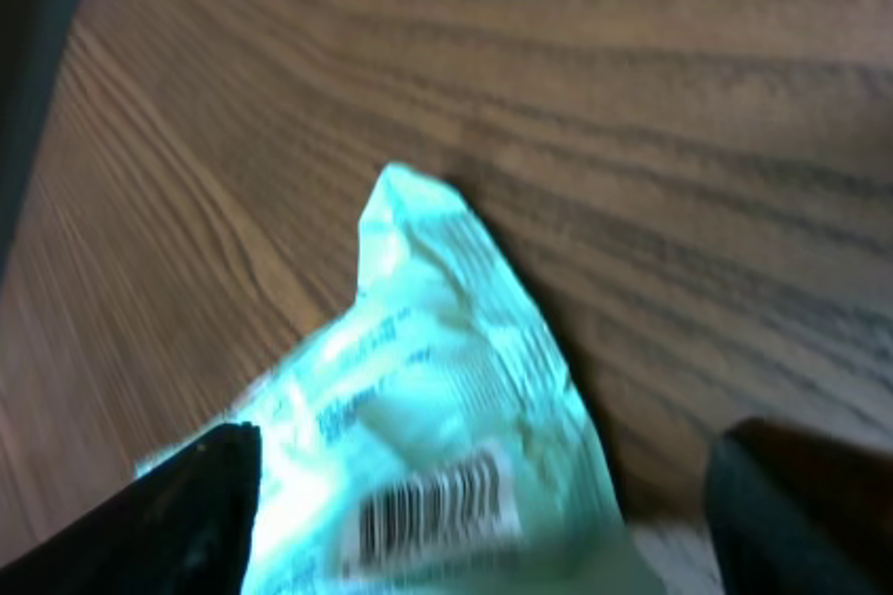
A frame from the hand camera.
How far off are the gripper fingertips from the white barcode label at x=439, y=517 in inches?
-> 0.4 in
